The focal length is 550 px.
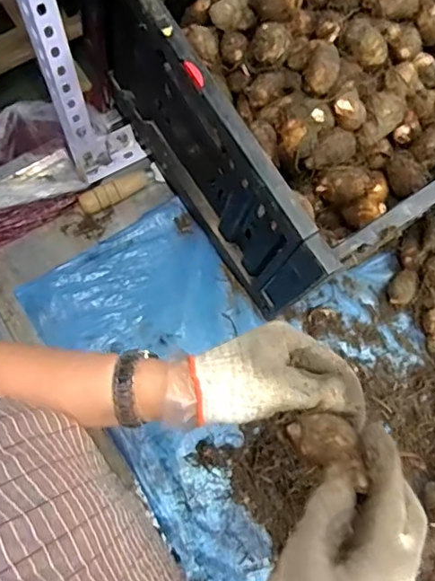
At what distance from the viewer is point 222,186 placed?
0.599 meters

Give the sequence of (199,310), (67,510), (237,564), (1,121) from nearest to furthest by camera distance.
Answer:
1. (67,510)
2. (237,564)
3. (199,310)
4. (1,121)

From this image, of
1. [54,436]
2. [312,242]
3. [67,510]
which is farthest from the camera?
[312,242]

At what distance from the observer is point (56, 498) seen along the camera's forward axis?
30.6 centimetres

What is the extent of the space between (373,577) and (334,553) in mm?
25

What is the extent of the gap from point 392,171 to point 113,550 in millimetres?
499

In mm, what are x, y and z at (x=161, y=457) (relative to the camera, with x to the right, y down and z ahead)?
(-60, 178, 585)

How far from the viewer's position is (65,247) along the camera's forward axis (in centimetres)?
66.7

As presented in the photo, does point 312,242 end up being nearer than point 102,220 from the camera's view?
Yes

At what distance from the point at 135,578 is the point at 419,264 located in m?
0.473

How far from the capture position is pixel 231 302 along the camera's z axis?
25.45 inches

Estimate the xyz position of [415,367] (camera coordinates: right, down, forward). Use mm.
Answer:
(225, 88, 631)

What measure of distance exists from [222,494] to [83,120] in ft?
1.448

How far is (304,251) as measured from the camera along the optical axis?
0.442m

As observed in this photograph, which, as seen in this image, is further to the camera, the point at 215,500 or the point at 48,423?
the point at 215,500

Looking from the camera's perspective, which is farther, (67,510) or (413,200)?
(413,200)

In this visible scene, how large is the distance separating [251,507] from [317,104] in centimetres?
43.4

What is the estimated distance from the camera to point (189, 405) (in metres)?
0.376

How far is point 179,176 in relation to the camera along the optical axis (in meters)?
0.656

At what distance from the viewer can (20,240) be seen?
661 mm

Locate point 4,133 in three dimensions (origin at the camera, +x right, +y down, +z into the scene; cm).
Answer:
(-32.7, -24.2, 83.8)

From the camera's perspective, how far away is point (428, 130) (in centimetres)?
63.8

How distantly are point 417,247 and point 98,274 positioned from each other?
37.9cm
